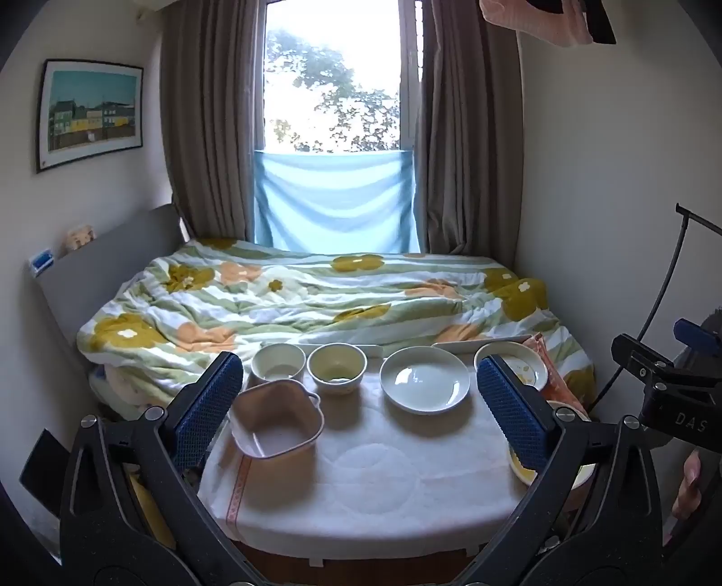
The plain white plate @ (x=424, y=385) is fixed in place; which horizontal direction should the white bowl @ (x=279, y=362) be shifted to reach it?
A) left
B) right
B
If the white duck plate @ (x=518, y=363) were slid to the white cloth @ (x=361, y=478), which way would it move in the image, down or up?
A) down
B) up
A
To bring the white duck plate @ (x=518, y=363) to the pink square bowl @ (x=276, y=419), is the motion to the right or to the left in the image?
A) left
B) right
A
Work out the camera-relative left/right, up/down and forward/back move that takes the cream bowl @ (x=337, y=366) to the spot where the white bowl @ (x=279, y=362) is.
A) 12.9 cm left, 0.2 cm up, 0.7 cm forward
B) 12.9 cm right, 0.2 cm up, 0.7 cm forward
A
